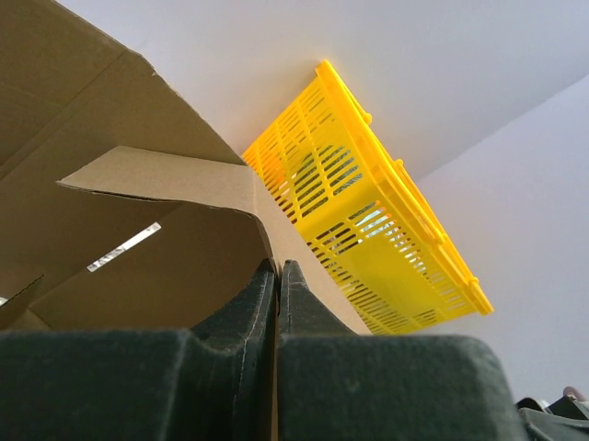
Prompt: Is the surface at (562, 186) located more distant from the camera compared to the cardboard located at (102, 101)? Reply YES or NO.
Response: YES

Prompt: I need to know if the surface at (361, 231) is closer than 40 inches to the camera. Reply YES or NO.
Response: YES

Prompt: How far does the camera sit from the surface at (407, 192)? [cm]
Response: 38.8 centimeters

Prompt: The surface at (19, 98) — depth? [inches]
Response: 5.5 inches

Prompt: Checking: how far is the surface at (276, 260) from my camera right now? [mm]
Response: 137 millimeters

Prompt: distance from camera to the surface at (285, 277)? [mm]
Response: 123 millimeters

